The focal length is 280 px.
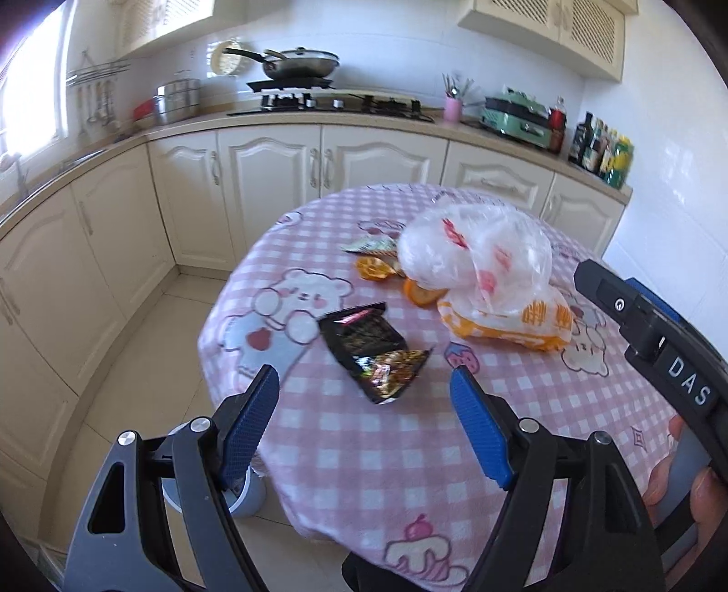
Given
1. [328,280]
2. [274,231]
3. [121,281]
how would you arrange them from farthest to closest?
[121,281] → [274,231] → [328,280]

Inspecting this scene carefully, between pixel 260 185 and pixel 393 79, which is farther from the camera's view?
pixel 393 79

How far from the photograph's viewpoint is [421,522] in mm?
115

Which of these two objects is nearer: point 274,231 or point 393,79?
point 274,231

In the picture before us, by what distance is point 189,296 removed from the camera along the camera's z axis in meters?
1.209

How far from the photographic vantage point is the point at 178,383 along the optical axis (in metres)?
0.865

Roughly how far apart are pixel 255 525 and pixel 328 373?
75.8 cm

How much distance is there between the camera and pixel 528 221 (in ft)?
0.649

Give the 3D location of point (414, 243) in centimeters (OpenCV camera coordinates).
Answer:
(3.7, -3.8, 19.8)

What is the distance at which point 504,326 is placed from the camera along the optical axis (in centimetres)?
19.2

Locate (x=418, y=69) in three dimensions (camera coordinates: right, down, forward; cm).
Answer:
(26.8, -109.8, 101.7)

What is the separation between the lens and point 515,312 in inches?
7.45

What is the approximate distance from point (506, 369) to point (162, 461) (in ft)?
0.737

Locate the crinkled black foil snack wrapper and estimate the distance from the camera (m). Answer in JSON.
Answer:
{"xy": [371, 348], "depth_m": 0.197}

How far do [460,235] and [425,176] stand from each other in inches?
30.19

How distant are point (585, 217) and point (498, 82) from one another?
799 mm

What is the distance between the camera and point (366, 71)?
1053mm

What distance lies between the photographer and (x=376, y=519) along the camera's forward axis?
11.6cm
